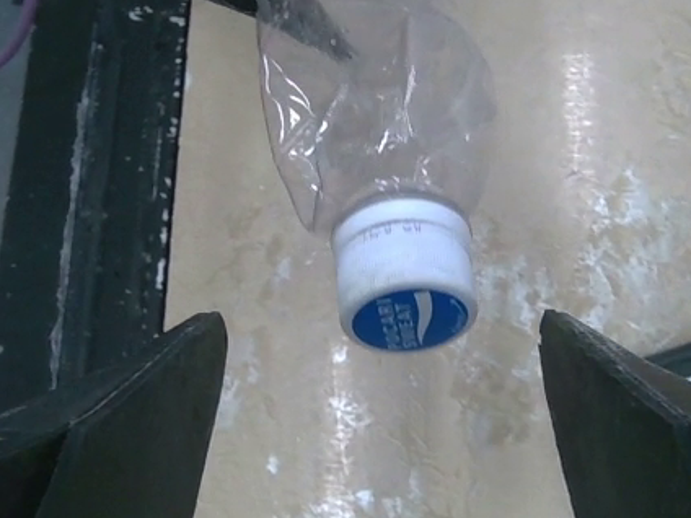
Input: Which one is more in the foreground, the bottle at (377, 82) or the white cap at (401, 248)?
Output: white cap
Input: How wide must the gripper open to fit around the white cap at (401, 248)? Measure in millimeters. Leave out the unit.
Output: 28
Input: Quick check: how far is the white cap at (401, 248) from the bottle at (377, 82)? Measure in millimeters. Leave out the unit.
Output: 45
